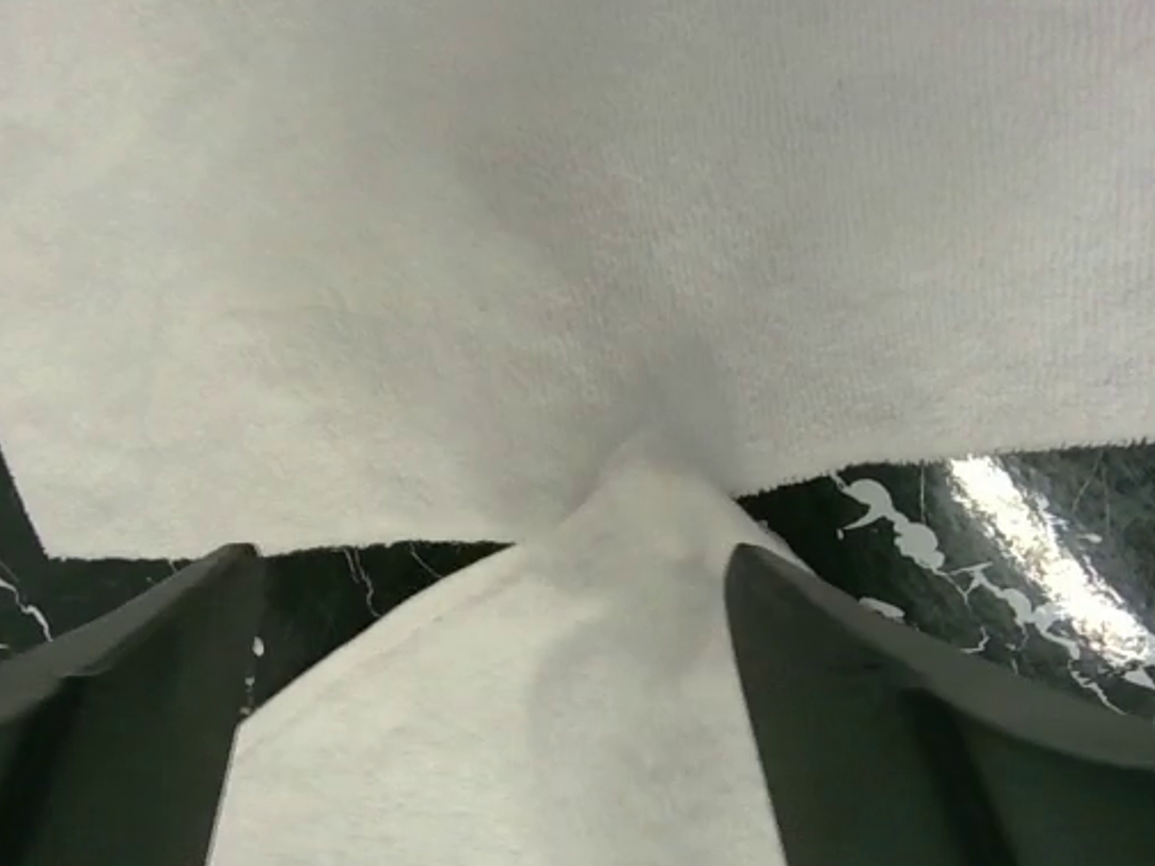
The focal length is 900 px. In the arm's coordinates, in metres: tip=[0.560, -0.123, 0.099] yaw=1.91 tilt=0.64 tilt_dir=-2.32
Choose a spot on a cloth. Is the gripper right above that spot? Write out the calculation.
Cloth: at (333, 211)
Spot straight below the gripper: (590, 446)
Offset right in the picture ≈ -0.058 m
Offset up in the picture ≈ 0.053 m
Picture right, in the arm's axes = (cos(yaw), sin(yaw)) = (cos(1.91), sin(1.91)) = (-0.333, 0.943)
Picture up, in the arm's axes = (-sin(yaw), cos(yaw)) = (-0.943, -0.333)
Move = offset right × picture right + offset up × picture up = -0.058 × (-0.333, 0.943) + 0.053 × (-0.943, -0.333) = (-0.031, -0.072) m
Goal = tip + move = (0.560, -0.123) + (-0.031, -0.072) = (0.529, -0.195) m
Distance to move = √((-0.031)² + (-0.072)²) = 0.078 m
Lined up (within 0.02 m)? 0.078 ≥ 0.02, so no
